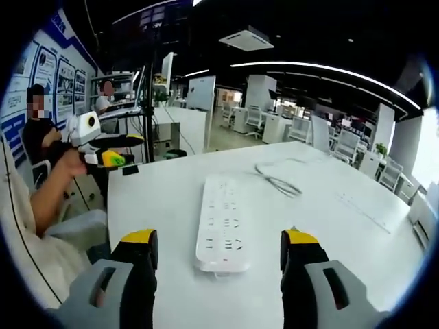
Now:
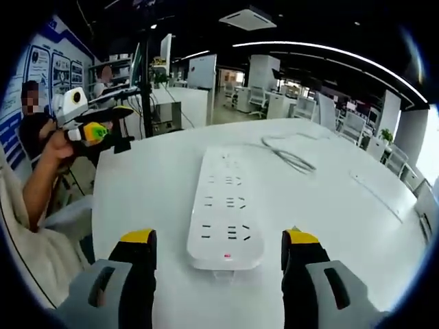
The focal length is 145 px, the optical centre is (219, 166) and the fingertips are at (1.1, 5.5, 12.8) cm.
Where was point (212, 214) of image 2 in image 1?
[213, 231]
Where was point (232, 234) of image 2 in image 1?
[228, 246]
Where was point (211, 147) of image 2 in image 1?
[211, 175]
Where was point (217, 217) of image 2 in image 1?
[217, 233]
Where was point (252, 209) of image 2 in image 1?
[245, 228]
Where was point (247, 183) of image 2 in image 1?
[241, 207]
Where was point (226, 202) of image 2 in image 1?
[224, 222]
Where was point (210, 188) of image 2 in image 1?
[211, 211]
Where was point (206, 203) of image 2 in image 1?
[209, 223]
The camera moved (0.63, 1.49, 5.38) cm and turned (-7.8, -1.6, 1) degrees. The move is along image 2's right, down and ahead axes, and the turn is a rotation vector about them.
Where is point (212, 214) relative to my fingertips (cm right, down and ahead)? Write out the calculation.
Same point in image 1: (213, 231)
Lens distortion: small
Corrected for the turn = (213, 231) rotated by (7.8, 1.6, -1) degrees = (218, 209)
Parallax in x = 218 − 212 = 6 px, too small to triangulate
Estimated depth ≈ 14.7 cm
Right of the camera = (x − centre x) × depth / focal length = (212 − 219) × 14.7 / 145 = -0.7 cm
Down from the camera = (y − centre y) × depth / focal length = (214 − 166) × 14.7 / 145 = 4.9 cm
From the fingertips = (right, down, depth) − fingertips = (-0.7, 4.9, 14.7) − (1.1, 5.5, 12.8) = (-1.8, -0.6, 1.9) cm
Between the fingers? no
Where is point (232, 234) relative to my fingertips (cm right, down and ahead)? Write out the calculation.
Same point in image 1: (228, 246)
Lens distortion: too large to triangulate
Estimated depth ≈ 12.6 cm
Right of the camera ≈ 1.3 cm
Down from the camera ≈ 6.5 cm
From the fingertips = (right, down, depth) − fingertips = (1.3, 6.5, 12.6) − (1.1, 5.5, 12.8) = (0.2, 1.0, -0.2) cm
Between the fingers? yes
